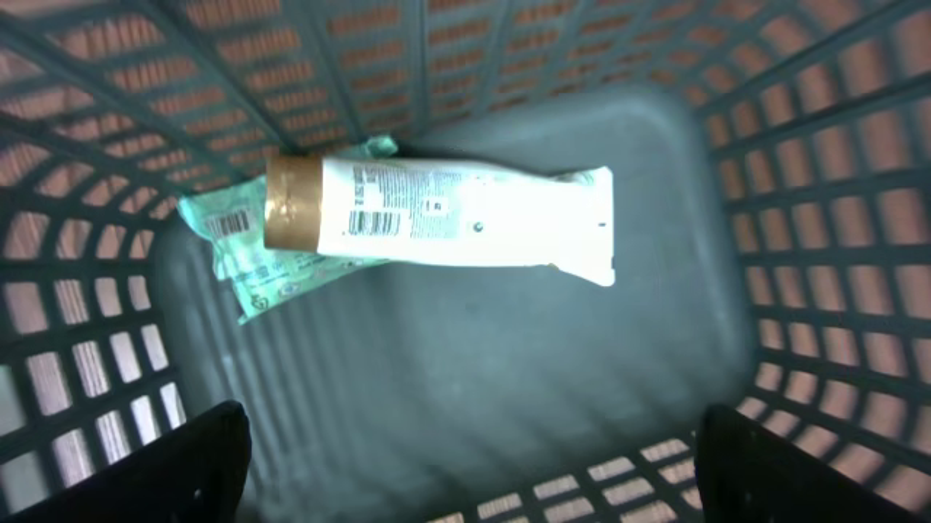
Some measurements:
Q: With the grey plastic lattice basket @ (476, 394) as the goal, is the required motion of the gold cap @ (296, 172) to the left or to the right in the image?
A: Right
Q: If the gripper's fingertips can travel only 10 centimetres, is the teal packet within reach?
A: No
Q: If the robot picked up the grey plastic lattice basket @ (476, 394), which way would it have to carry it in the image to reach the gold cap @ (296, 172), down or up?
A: Up
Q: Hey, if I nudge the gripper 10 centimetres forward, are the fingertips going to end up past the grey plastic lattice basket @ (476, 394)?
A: No
